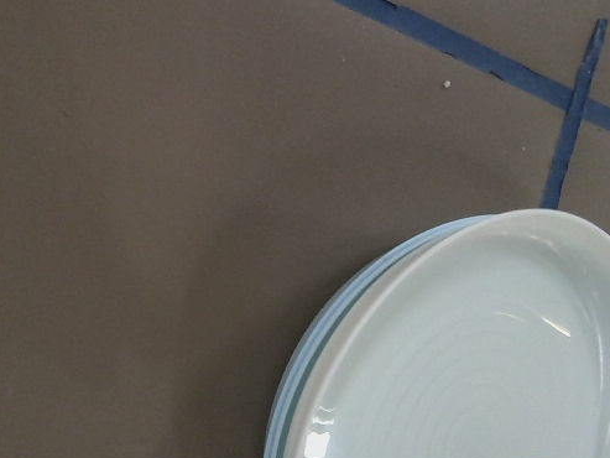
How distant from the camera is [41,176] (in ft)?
0.574

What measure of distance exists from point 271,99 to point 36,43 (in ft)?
0.252

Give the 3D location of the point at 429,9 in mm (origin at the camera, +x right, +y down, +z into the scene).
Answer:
(48, -84, 230)

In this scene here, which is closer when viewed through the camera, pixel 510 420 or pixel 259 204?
pixel 259 204

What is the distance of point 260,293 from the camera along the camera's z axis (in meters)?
0.208

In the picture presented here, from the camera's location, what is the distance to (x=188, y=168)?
19.4 cm

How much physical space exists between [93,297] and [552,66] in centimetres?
21.0

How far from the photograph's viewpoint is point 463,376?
0.234m

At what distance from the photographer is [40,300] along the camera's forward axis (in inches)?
6.97

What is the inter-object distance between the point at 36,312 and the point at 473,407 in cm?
17.0

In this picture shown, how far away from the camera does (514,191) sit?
0.254 metres

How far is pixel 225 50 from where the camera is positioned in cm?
19.7

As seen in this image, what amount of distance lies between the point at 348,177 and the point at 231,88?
0.054 metres

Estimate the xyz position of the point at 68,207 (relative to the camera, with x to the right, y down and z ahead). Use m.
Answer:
(-0.074, -0.007, 0.179)

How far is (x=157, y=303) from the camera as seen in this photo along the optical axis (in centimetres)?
19.3

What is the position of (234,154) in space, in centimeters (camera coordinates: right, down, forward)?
(-2.4, -2.6, 20.1)

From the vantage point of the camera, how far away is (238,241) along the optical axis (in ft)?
0.667

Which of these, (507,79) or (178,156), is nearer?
(178,156)

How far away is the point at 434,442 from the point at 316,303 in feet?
0.245

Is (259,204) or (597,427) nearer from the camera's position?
(259,204)

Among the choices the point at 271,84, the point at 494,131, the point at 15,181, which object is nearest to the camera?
the point at 15,181

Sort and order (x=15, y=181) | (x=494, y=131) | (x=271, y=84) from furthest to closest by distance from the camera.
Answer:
(x=494, y=131) → (x=271, y=84) → (x=15, y=181)

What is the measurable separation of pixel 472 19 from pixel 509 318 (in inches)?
4.76
